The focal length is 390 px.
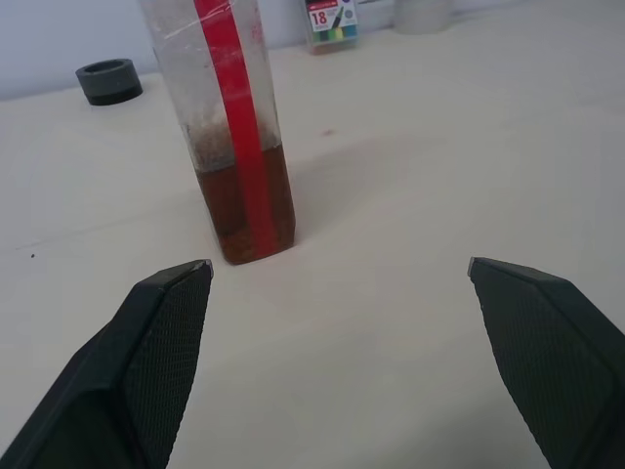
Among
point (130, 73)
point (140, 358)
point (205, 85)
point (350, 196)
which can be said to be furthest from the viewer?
point (130, 73)

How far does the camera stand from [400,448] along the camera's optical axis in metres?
0.118

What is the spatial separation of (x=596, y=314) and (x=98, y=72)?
51.6cm

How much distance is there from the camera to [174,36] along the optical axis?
14.0 centimetres

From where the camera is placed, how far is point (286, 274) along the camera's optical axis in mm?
197

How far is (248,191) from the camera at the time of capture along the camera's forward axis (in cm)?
18.1

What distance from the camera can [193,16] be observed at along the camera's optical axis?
137mm

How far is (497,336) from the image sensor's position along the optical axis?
89 millimetres

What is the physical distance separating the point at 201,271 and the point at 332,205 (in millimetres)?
148

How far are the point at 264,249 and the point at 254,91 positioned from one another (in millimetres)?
80

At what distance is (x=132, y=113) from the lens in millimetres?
417

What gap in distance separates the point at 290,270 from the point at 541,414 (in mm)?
138

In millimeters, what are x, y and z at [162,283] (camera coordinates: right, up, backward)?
(-30, -10, -78)

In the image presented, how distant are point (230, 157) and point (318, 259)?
69mm

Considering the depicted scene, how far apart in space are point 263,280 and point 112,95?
380mm

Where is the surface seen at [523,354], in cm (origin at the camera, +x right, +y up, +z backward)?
(4.3, -2.4, -7.9)

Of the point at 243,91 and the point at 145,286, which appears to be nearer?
the point at 145,286

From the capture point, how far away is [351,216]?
22.6cm

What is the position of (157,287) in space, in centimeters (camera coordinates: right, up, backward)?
(-3.1, -1.0, -7.5)

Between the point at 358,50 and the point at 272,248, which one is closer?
the point at 272,248

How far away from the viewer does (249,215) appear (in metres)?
0.188

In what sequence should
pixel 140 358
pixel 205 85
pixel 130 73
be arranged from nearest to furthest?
pixel 140 358
pixel 205 85
pixel 130 73

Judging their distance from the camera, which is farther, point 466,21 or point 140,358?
point 466,21
